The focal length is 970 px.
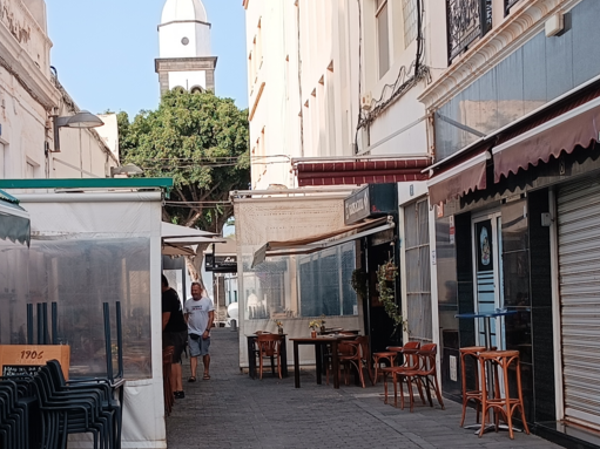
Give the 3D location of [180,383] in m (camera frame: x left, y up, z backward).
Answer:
(1.83, -2.44, -14.70)

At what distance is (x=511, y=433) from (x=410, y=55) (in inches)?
276

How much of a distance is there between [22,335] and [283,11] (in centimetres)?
2262

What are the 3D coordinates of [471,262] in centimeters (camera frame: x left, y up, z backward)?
(-207, -47, -1220)

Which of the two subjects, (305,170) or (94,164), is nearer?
(305,170)

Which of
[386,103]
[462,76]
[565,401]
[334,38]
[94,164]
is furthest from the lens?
[94,164]

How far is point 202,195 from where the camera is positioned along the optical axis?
41973mm

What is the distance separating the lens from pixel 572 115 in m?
7.81

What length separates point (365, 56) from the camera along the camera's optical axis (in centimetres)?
1806

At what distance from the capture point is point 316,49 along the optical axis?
24.3m

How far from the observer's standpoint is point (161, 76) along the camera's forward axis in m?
65.5

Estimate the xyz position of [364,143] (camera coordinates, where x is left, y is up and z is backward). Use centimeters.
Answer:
(-116, 148, -1828)

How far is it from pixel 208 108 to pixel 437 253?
3039 cm

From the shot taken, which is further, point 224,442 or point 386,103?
point 386,103

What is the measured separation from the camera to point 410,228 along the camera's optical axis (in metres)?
15.4

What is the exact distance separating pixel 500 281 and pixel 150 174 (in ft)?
95.4

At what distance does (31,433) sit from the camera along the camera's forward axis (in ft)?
26.2

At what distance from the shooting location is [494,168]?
9408mm

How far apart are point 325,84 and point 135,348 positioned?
14.7 meters

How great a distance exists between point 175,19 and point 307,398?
191 ft

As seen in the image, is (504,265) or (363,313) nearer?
(504,265)

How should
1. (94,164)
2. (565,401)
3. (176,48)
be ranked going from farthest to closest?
(176,48) > (94,164) > (565,401)

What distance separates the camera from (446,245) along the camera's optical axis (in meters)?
13.0
